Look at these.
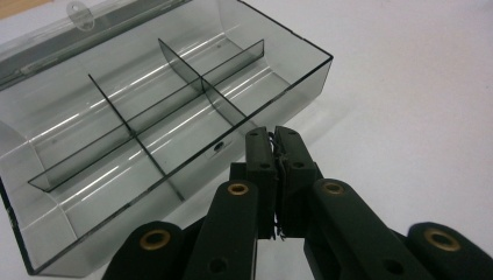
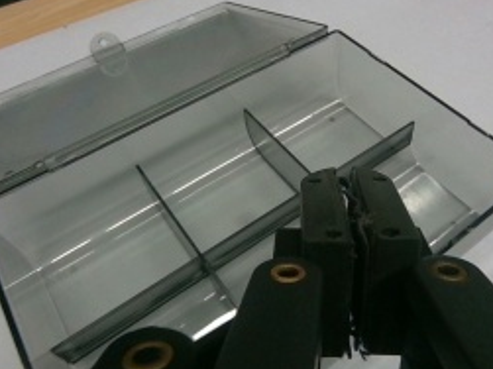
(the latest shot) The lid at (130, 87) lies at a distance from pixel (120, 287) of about one hundred thirty-four millimetres.
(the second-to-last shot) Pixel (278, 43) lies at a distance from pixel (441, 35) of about one hundred sixty-six millimetres.
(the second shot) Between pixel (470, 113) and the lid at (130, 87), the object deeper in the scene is the lid at (130, 87).
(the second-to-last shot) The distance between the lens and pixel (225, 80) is two hundred two millimetres.
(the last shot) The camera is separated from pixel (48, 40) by three hundred sixteen millimetres.
